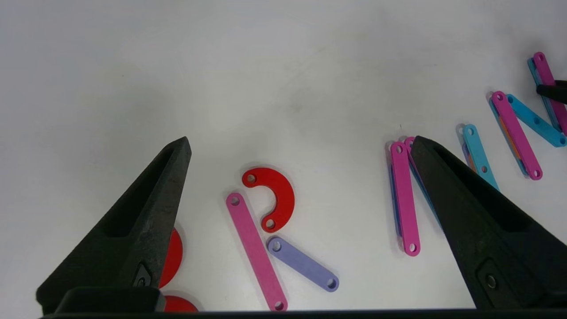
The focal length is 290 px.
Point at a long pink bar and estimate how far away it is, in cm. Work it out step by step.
Location: (398, 151)
Edge pixels: (397, 141), (412, 255)
Apparent span = sqrt((412 - 397)**2 + (255 - 141)**2) = 115 px
Real span ~ 13.0 cm
Depth = focal length * real span / apparent span = 290 * 13.0 / 115 = 32.8 cm
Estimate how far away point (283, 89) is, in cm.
32.4
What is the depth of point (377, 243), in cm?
32.2
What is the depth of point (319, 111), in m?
0.330
